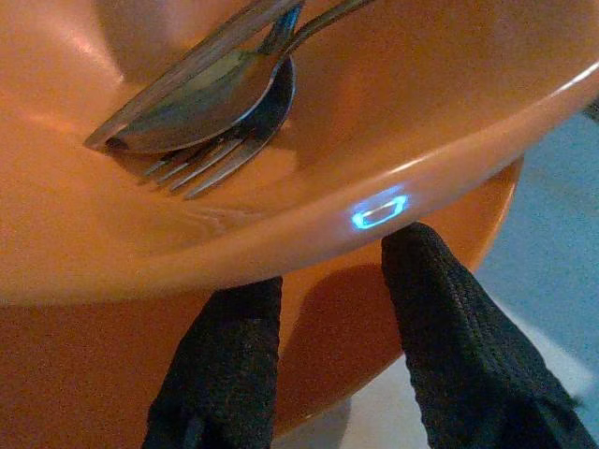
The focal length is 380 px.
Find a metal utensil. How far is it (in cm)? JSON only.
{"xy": [241, 142], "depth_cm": 12.1}
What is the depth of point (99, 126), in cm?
12.6
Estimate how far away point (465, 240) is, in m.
0.10
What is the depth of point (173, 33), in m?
0.14
